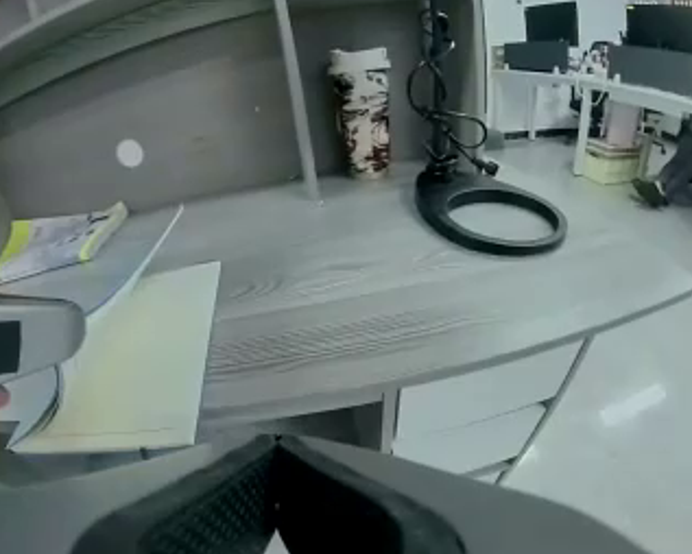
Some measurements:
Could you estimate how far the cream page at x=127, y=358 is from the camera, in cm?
21.8 cm.
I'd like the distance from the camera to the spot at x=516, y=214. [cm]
36.1 cm.
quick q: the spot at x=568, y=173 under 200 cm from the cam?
No.
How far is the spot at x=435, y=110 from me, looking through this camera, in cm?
38.4 cm.
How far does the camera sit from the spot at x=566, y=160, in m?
2.753 m.
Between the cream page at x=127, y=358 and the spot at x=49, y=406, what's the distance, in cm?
7.1 cm.
